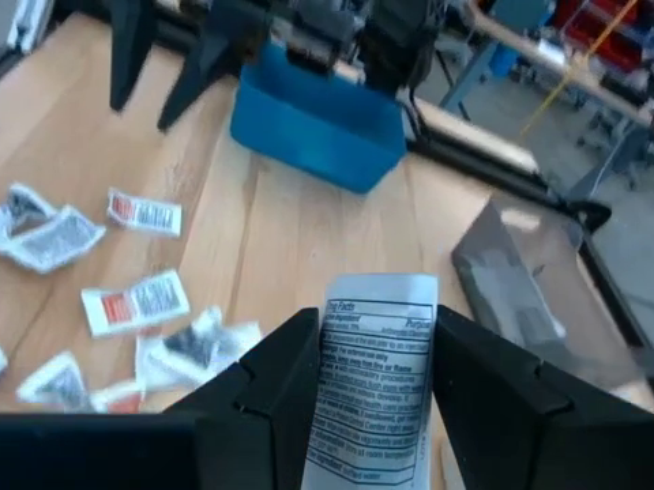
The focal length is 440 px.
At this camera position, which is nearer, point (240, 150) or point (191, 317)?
point (191, 317)

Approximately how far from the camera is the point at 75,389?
0.798 ft

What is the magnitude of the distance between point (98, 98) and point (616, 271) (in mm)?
2701

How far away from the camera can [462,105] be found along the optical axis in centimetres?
301.7

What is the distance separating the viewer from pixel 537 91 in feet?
13.358

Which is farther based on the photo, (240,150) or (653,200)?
(653,200)

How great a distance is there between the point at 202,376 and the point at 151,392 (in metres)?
0.032

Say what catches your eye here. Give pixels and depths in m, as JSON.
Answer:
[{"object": "white printed packet", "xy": [369, 381], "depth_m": 0.091}]

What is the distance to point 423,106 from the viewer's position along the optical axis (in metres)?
0.711

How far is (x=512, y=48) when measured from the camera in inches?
74.23

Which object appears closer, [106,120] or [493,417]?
[493,417]

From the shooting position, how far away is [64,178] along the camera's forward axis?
33.5 cm

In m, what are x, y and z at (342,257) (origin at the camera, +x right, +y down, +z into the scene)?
(0.015, 0.012, 0.418)

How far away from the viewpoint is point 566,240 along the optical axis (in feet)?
1.657

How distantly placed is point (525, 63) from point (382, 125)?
163.84 inches

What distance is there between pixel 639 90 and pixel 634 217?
125.2 cm

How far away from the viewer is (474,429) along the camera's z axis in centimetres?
7.8

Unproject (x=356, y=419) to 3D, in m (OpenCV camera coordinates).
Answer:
(0.006, 0.036, 0.091)
